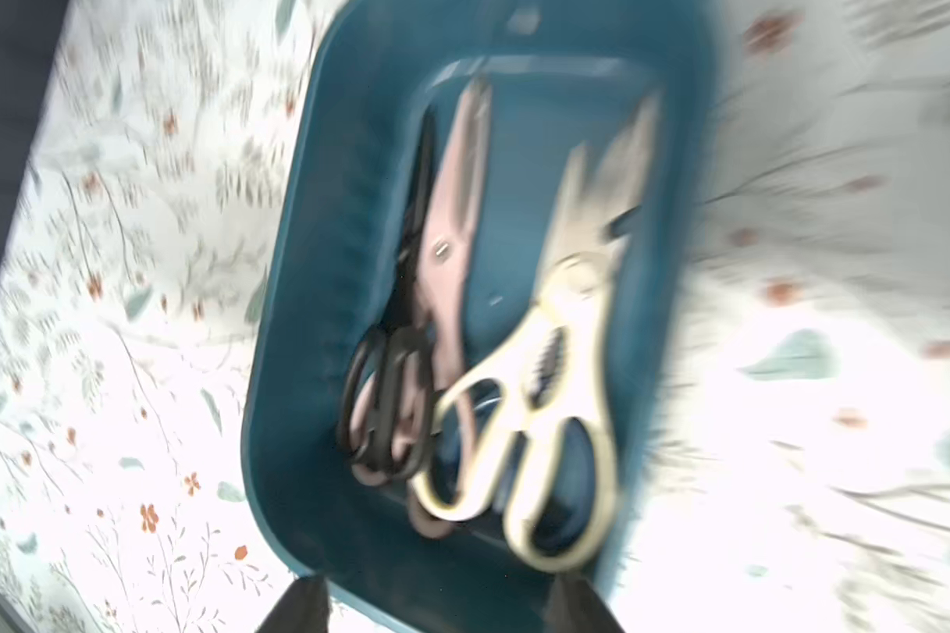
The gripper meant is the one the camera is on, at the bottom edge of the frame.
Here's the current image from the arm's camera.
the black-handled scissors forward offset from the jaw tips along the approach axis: 13.8cm.
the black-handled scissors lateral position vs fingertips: Left 2.9cm.
